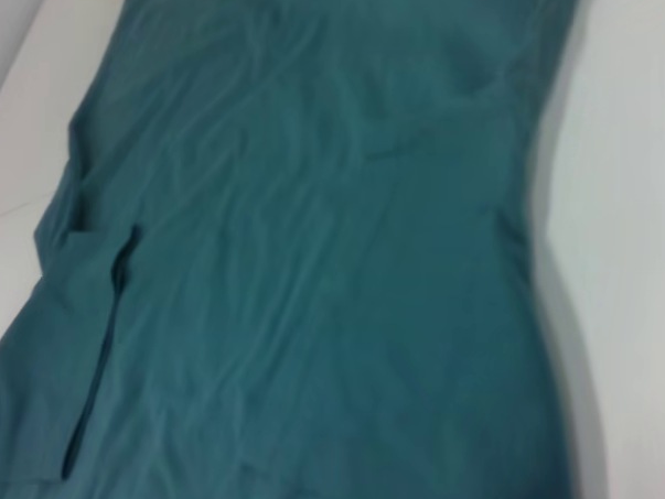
distance from camera to pixel <583, 419> - 9.7 in
pixel <328, 429> depth from viewpoint - 11.7 in
dist pixel <396, 289> to pixel <318, 446> - 3.1 in
camera-to-pixel <452, 230> distance - 12.0 in
pixel <408, 269> depth - 12.3 in
distance camera to pixel <301, 312> - 13.6 in
pixel <318, 446> depth estimate - 11.7 in
d(pixel <301, 312>, pixel <408, 269>) - 2.6 in
